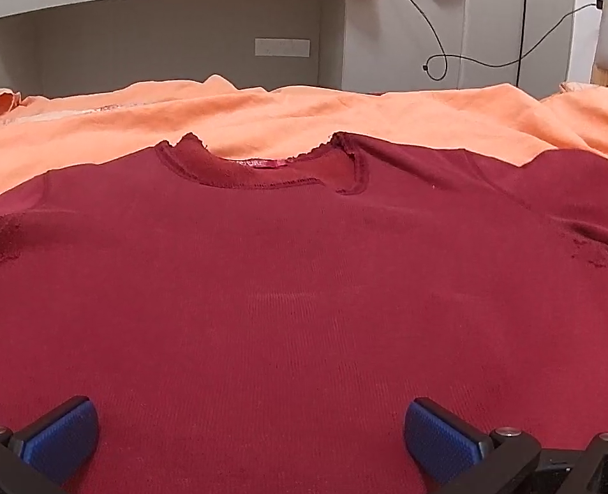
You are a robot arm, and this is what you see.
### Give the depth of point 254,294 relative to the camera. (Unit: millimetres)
roughly 222 millimetres

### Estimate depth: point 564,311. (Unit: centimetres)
roughly 22.6 centimetres

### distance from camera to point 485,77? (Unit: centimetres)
roughly 175.7 centimetres

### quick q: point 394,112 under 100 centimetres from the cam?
yes

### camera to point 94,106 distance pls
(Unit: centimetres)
roughly 104.1 centimetres

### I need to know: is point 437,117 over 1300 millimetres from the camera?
no

